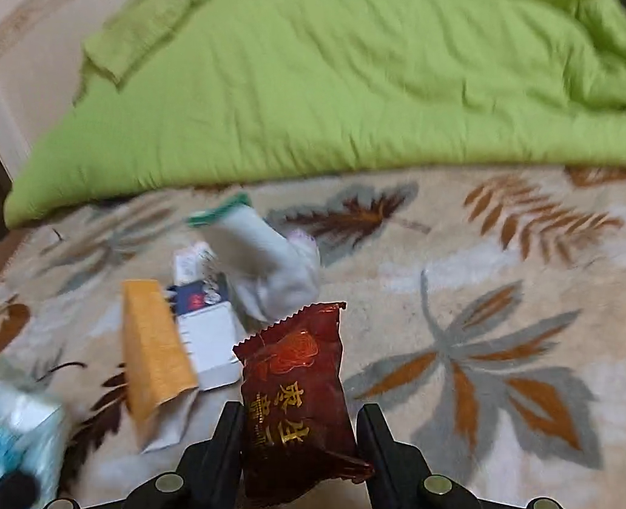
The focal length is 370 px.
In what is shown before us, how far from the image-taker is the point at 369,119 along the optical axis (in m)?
0.397

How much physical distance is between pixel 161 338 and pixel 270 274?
2.77 inches

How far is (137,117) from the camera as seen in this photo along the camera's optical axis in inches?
17.47

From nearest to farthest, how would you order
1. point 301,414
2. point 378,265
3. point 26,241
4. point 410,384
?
point 301,414, point 410,384, point 378,265, point 26,241

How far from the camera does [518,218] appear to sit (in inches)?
11.31

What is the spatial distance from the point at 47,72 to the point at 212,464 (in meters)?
1.100

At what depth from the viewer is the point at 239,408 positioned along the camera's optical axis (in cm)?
10.7

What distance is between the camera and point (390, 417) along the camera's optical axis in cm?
17.1

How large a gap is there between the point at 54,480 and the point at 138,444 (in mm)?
59

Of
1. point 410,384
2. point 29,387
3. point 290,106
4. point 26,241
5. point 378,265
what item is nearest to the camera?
point 29,387

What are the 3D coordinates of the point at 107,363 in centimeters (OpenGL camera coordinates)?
(-14.4, -7.1, -22.3)

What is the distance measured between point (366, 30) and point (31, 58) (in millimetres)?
902

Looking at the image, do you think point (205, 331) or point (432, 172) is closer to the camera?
point (205, 331)

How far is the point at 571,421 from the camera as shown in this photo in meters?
0.140

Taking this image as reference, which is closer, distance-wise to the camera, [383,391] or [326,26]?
[383,391]

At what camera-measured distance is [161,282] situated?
284 millimetres

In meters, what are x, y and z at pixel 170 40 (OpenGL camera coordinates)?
(-0.200, 0.323, -0.454)

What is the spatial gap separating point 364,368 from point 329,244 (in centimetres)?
12.6

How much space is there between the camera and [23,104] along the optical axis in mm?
774

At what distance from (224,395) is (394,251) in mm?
160

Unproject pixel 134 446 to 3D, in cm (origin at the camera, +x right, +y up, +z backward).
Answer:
(-10.3, -10.7, -17.5)

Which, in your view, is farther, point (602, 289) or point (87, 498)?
point (602, 289)

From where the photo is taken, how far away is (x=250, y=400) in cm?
10.8
